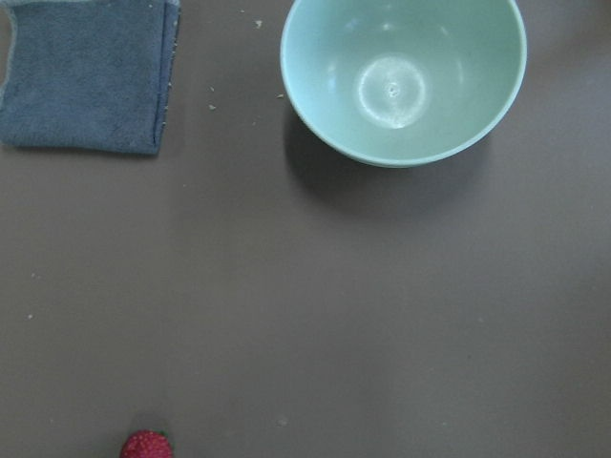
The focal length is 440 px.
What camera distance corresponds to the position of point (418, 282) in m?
0.284

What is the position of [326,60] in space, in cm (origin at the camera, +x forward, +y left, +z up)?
(28.5, -1.2, 10.8)

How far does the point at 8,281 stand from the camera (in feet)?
1.032

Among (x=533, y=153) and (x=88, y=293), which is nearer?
(x=533, y=153)

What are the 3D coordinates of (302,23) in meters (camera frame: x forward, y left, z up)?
(0.261, 0.003, 0.121)

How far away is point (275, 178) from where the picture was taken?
0.303 metres

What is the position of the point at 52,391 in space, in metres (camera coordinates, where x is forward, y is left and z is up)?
(0.301, 0.174, -0.112)

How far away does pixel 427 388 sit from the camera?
0.275m

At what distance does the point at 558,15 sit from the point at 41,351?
0.422 metres

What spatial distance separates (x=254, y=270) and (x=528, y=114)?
0.209 m

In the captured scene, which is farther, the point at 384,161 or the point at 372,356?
the point at 372,356

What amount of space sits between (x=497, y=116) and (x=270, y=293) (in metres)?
0.173

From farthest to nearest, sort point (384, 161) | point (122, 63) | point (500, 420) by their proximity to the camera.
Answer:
point (122, 63) → point (500, 420) → point (384, 161)

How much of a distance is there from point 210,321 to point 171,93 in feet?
0.540

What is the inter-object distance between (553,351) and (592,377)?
2.6 cm

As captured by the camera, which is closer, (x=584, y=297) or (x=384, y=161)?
(x=384, y=161)

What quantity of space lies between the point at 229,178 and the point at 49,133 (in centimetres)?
13.1

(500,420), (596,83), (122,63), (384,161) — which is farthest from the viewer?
(122,63)

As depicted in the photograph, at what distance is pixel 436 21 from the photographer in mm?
281

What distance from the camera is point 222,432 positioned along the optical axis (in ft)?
0.935

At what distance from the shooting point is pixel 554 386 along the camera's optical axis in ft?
0.876

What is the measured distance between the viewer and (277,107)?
0.309 meters

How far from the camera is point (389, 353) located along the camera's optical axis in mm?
280
